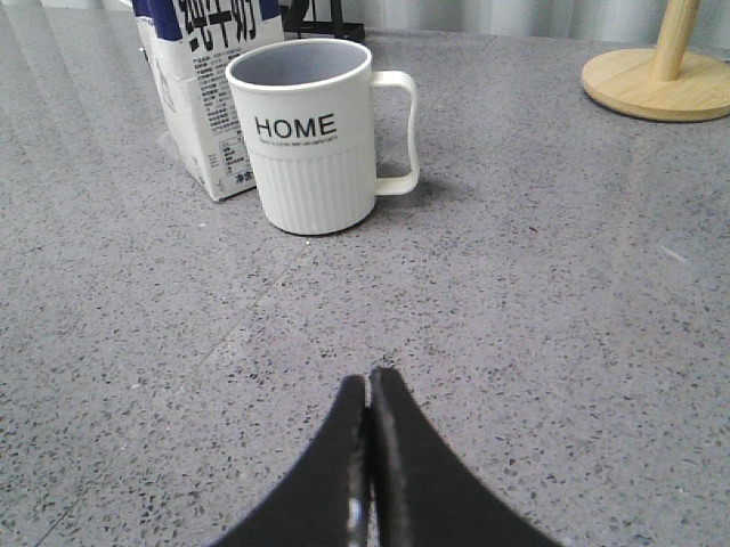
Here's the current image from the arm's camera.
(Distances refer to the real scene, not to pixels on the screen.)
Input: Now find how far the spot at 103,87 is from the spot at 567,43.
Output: Approx. 50 centimeters
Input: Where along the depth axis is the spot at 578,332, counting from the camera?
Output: Approx. 26 centimeters
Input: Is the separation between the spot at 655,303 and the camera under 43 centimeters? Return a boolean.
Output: True
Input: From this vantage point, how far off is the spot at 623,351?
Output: Approx. 25 centimeters
